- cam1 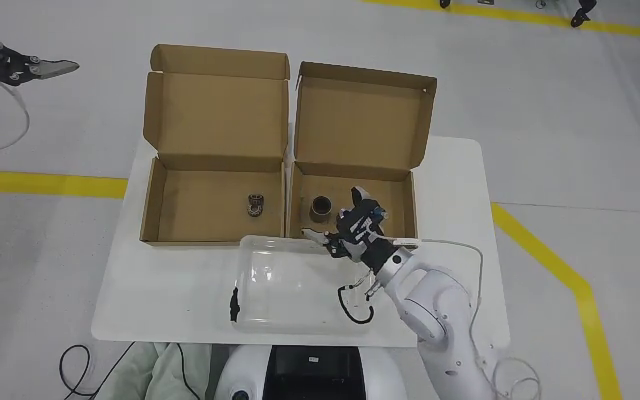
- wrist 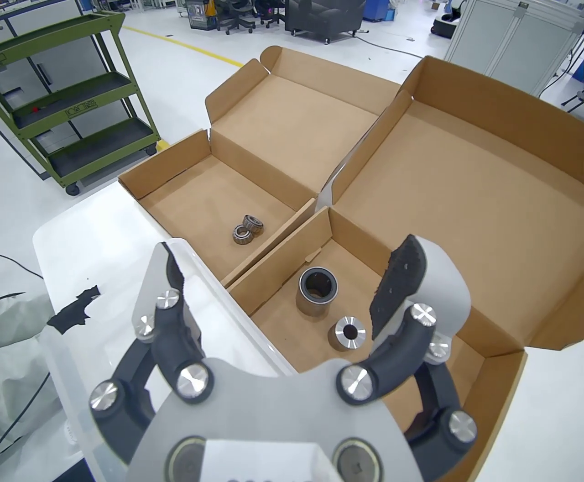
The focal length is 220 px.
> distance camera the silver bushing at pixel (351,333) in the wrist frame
27.3 cm
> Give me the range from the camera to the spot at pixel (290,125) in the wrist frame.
43.8 cm
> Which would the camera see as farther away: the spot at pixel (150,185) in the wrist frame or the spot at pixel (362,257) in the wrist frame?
the spot at pixel (150,185) in the wrist frame
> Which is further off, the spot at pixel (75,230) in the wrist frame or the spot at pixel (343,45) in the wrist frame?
the spot at pixel (343,45) in the wrist frame
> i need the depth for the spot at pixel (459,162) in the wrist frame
27.9 cm
